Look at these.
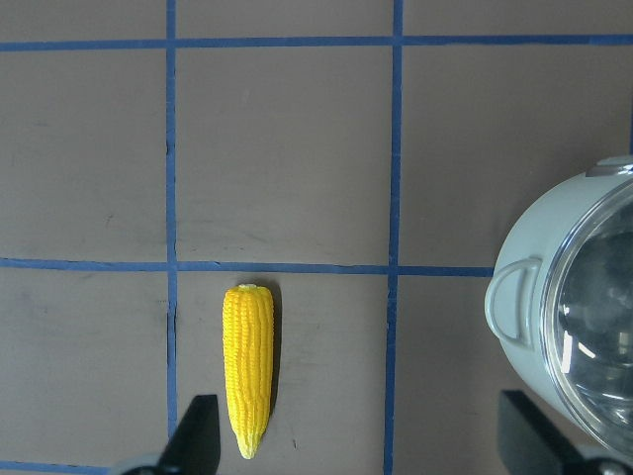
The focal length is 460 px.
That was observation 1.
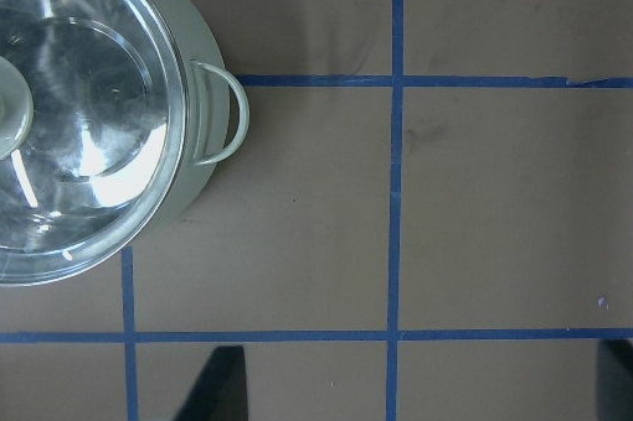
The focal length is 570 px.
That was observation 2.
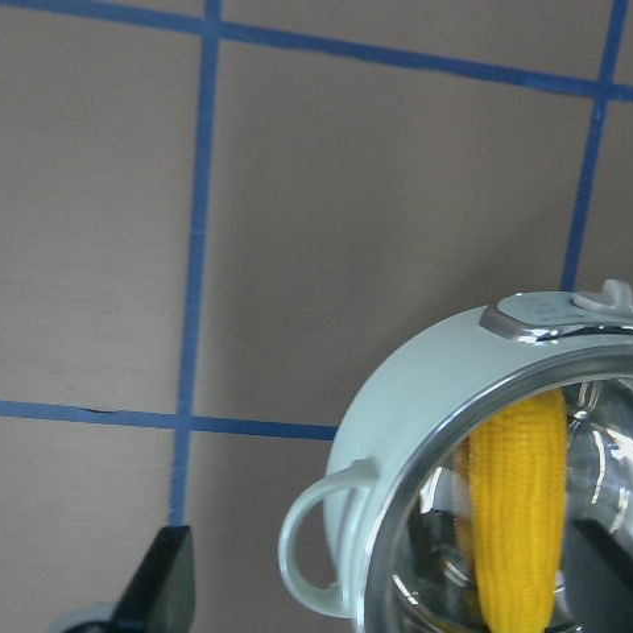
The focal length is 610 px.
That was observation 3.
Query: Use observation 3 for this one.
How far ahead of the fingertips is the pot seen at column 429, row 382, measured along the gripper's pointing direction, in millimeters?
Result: Roughly 118 mm.
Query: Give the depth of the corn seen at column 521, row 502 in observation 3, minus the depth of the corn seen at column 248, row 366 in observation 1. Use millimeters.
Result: -139 mm.
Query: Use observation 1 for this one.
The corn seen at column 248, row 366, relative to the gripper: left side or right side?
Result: Left.
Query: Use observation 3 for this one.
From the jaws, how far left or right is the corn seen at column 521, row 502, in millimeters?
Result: 89 mm right.
